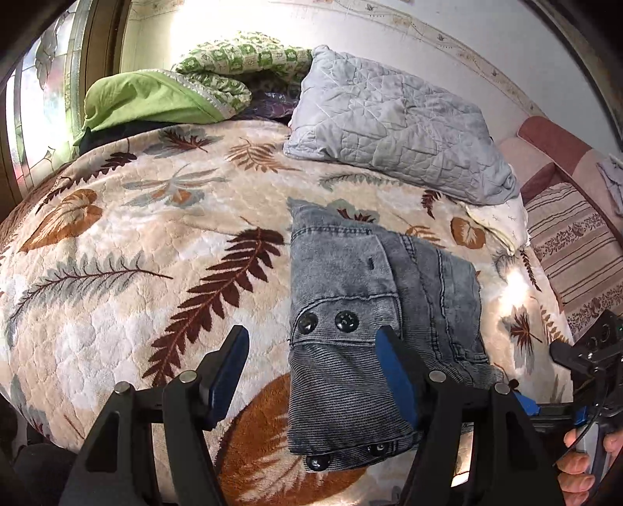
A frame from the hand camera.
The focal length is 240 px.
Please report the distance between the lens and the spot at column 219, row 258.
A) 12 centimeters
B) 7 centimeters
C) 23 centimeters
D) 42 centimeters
C
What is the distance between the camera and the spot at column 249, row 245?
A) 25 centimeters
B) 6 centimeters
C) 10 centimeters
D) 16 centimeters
A
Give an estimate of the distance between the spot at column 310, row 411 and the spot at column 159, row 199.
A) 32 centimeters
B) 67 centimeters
A
